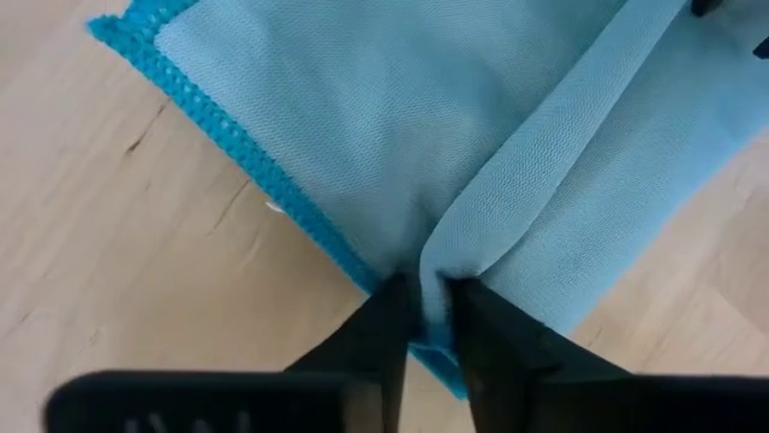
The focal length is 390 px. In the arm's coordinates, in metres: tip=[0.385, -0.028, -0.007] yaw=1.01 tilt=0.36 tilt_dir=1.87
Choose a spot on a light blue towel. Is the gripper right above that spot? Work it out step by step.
Light blue towel: pixel (482, 137)
Spot straight below the gripper: (423, 288)
Gap right in the image ≈ 0.017 m
Gap up in the image ≈ 0.043 m
Image right, in the arm's axes = (cos(yaw), sin(yaw)) = (cos(1.01), sin(1.01)) = (0.532, 0.847)
Image up, in the arm's axes = (-sin(yaw), cos(yaw)) = (-0.847, 0.532)
Move = gap right × image right + gap up × image up = 0.017 × (0.532, 0.847) + 0.043 × (-0.847, 0.532) = (-0.027, 0.037) m
New position = tip + move = (0.385, -0.028) + (-0.027, 0.037) = (0.358, 0.009) m
Distance to move = √((-0.027)² + 0.037²) = 0.046 m
Lined up (within 0.02 m)? 0.046 ≥ 0.02, so no
